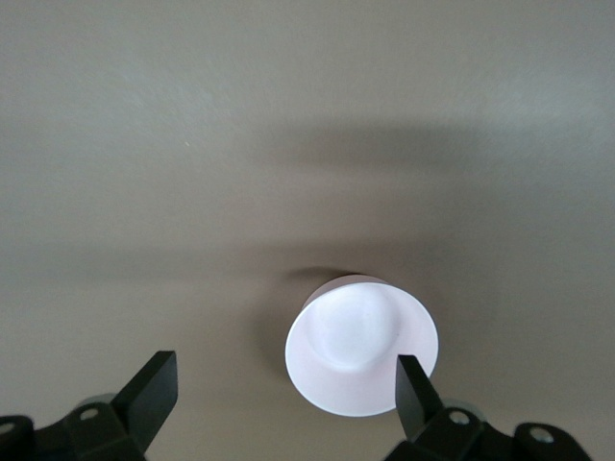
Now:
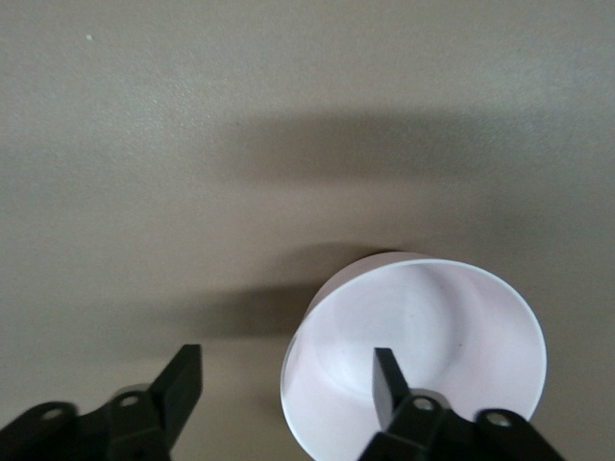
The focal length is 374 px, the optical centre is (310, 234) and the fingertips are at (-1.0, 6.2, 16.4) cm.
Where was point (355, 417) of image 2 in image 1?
[328, 376]
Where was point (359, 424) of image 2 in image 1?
[331, 378]
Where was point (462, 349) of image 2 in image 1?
[398, 336]
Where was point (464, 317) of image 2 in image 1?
[399, 317]
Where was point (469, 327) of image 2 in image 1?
[403, 325]
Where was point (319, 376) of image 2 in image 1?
[307, 348]
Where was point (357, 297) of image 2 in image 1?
[335, 301]
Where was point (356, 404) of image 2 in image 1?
[330, 368]
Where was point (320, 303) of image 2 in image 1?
[311, 302]
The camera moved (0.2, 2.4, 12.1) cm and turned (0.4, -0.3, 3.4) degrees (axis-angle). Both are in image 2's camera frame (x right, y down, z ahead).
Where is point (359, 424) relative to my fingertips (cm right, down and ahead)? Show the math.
Same point in image 1: (331, 378)
Lens distortion: small
Without the rotation = (331, 378) rotated by (-0.4, 0.3, -3.4) degrees = (342, 379)
Parallax in y = 379 - 424 = -45 px
Pixels from centre = 379 - 234 = 145 px
Depth = (focal length * move down - pixels from centre * move ahead) / parallax = (374 * 2.4 - 145 * 12.1) / (-45) = (897.6 - 1754.5) / (-45) = -856.9 / (-45) = 19.0 cm
Right of the camera = (x - centre x) * depth / focal length = (359 - 310) * 19.0 / 374 = 2.5 cm
Down from the camera = (y - centre y) * depth / focal length = (424 - 234) * 19.0 / 374 = 9.7 cm
Offset = (right, down, depth) - fingertips = (2.5, 9.7, 19.0) - (-1.0, 6.2, 16.4) = (3.5, 3.5, 2.6) cm
Is that point where the fingertips would close? no
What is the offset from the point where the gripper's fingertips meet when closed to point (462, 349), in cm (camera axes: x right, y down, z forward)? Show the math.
Same point in image 1: (398, 336)
Lens distortion: small
Without the rotation = (398, 336) rotated by (-0.4, 0.3, -3.4) degrees = (406, 333)
Parallax in x = 406 - 462 = -56 px
Pixels from centre = 406 - 310 = 96 px
Depth = (focal length * move right - pixels from centre * move ahead) / parallax = (374 * 0.2 - 96 * 12.1) / (-56) = (74.8 - 1161.6) / (-56) = -1086.8 / (-56) = 19.4 cm
Right of the camera = (x - centre x) * depth / focal length = (462 - 310) * 19.4 / 374 = 7.9 cm
Down from the camera = (y - centre y) * depth / focal length = (349 - 234) * 19.4 / 374 = 6.0 cm
Offset = (right, down, depth) - fingertips = (7.9, 6.0, 19.4) - (-1.0, 6.2, 16.4) = (8.9, -0.2, 3.0) cm
Is that point where the fingertips would close? no
